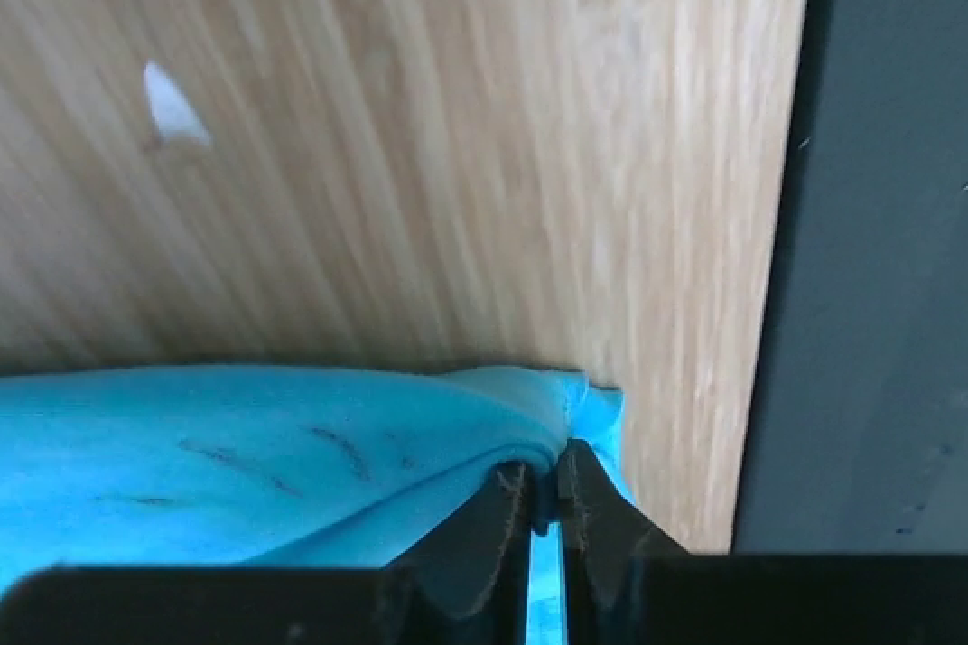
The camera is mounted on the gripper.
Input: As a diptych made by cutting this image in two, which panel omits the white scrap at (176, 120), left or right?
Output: right
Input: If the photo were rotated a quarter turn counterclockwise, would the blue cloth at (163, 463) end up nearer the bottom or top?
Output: bottom
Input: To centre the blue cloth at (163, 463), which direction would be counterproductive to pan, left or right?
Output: right
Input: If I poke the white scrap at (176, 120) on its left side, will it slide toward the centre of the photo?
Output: yes
